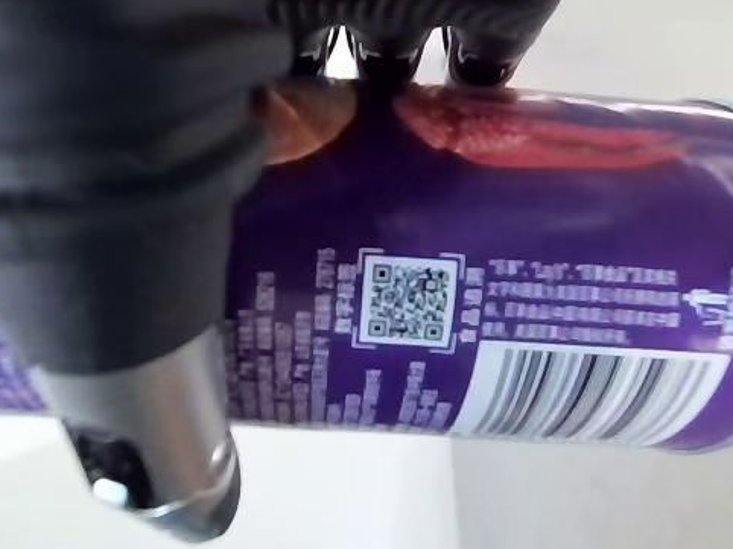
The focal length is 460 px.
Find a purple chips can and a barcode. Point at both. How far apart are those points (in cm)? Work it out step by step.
Purple chips can: pixel (507, 263), depth ~ 8.1 cm
Barcode: pixel (533, 390), depth ~ 8.7 cm
Difference across the image ~ 2.5 cm
Depth difference = 8.7 - 8.1 = 0.6 cm
Total distance = sqrt(difference across the image**2 + depth difference**2) = sqrt(2.5**2 + 0.6**2) = 2.6 cm
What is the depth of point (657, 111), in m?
0.09
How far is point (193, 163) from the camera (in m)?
0.05
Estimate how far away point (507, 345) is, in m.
0.08
